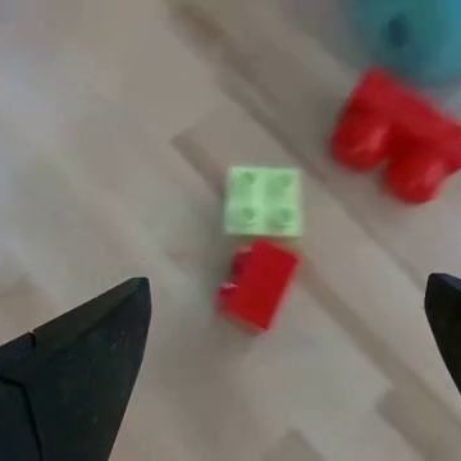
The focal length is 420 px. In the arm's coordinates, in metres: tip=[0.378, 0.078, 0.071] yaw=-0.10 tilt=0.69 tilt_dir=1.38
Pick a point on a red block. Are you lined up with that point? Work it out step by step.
Red block: pixel (251, 295)
Where the gripper would land if lowered straight down: (278, 320)
Offset right in the image ≈ -0.010 m
Offset up in the image ≈ 0.009 m
Image right, in the arm's axes = (cos(yaw), sin(yaw)) = (cos(-0.10), sin(-0.10)) = (0.995, -0.100)
Image up, in the arm's axes = (-sin(yaw), cos(yaw)) = (0.100, 0.995)
Move = offset right * image right + offset up * image up = -0.010 * (0.995, -0.100) + 0.009 * (0.100, 0.995) = (-0.009, 0.010) m
Target = tip + move = (0.378, 0.078) + (-0.009, 0.010) = (0.369, 0.088) m
Distance to move = sqrt((-0.009)^2 + 0.010^2) = 0.013 m
Lined up (within 0.02 m)? 0.013 < 0.02, so yes
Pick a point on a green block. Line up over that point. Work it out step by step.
Green block: pixel (263, 206)
Where the gripper would land if lowered straight down: (278, 320)
Offset right in the image ≈ -0.005 m
Offset up in the image ≈ 0.049 m
Image right, in the arm's axes = (cos(yaw), sin(yaw)) = (cos(-0.10), sin(-0.10)) = (0.995, -0.100)
Image up, in the arm's axes = (-sin(yaw), cos(yaw)) = (0.100, 0.995)
Move = offset right * image right + offset up * image up = -0.005 * (0.995, -0.100) + 0.049 * (0.100, 0.995) = (0.000, 0.049) m
Target = tip + move = (0.378, 0.078) + (0.000, 0.049) = (0.378, 0.127) m
Distance to move = sqrt(0.000^2 + 0.049^2) = 0.049 m
Already lined up (within 0.02 m)? 0.049 >= 0.02, so no
